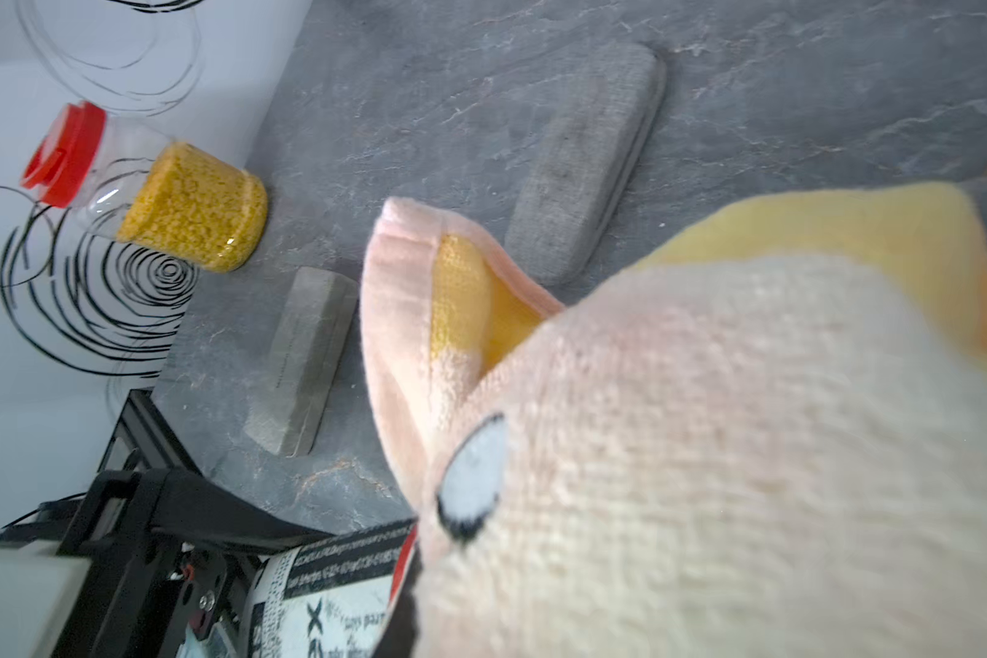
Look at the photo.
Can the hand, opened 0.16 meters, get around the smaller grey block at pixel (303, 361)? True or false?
True
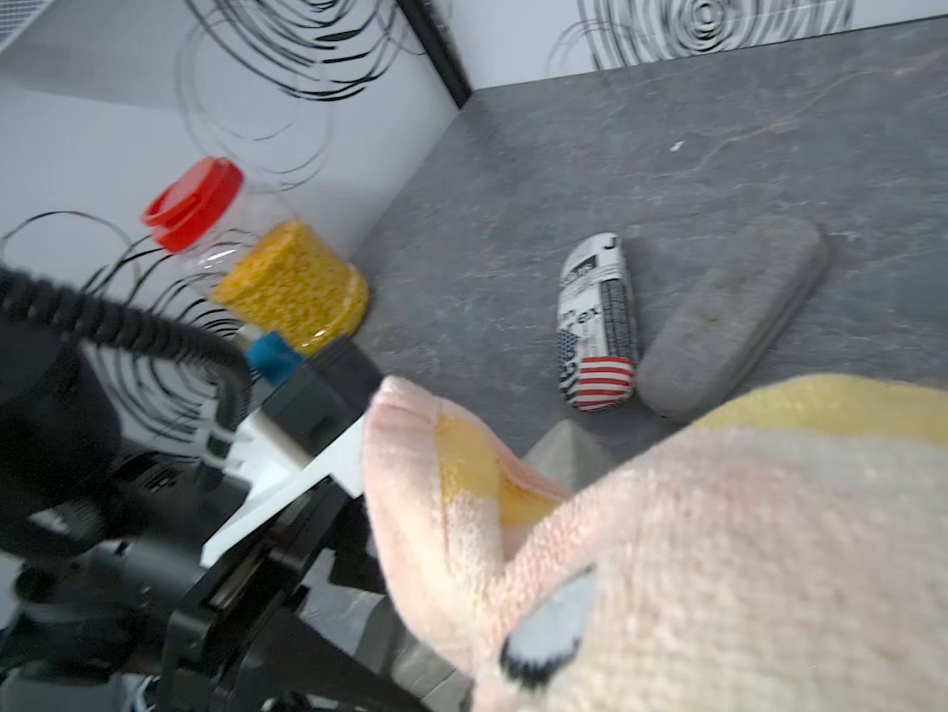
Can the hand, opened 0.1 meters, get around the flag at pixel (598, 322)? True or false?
True
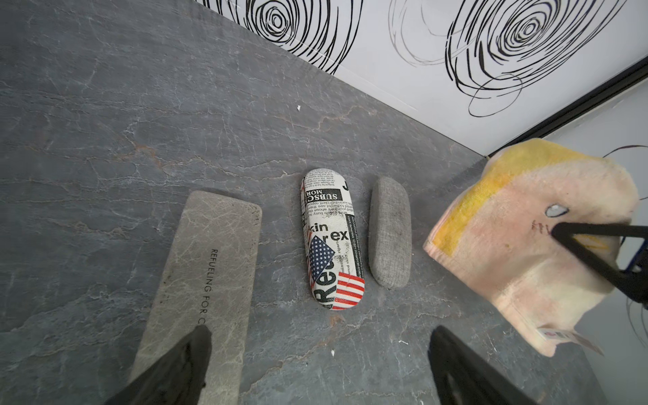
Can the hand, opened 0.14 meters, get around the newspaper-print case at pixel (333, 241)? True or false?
True
